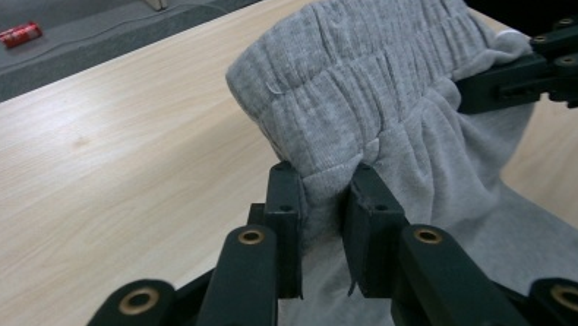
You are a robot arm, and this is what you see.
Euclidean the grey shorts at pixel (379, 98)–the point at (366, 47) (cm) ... 2.2
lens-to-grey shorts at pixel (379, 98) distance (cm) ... 11.5
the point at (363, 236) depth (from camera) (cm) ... 7.9
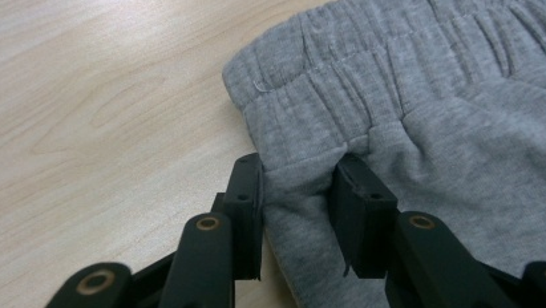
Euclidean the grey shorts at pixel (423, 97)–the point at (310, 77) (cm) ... 4.1
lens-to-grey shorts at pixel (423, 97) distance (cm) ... 10.3
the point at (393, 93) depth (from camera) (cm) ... 10.3
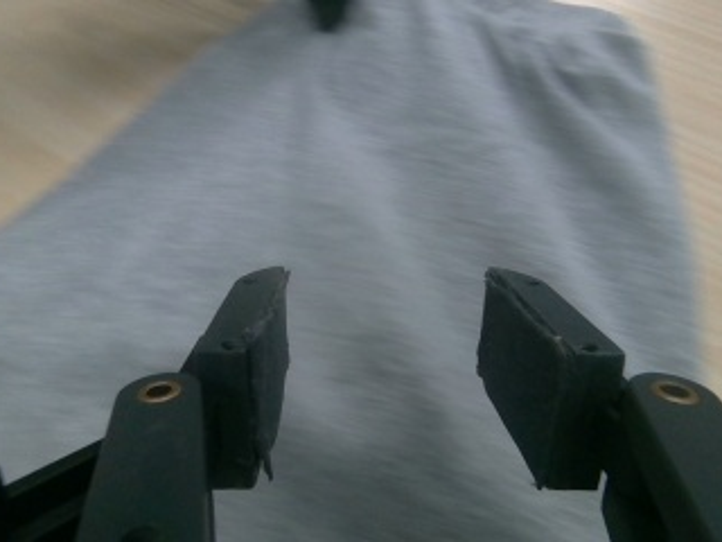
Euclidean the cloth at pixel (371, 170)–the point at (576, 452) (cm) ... 14.4
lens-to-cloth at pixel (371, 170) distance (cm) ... 19.9
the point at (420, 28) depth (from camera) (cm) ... 25.9
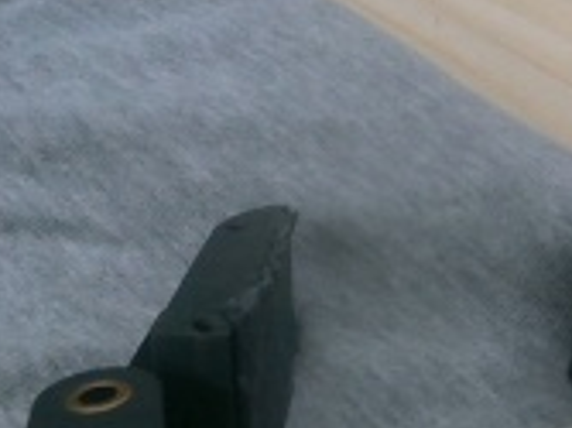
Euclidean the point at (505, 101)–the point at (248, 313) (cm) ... 9.5
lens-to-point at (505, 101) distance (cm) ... 15.0
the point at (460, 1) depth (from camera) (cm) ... 16.8
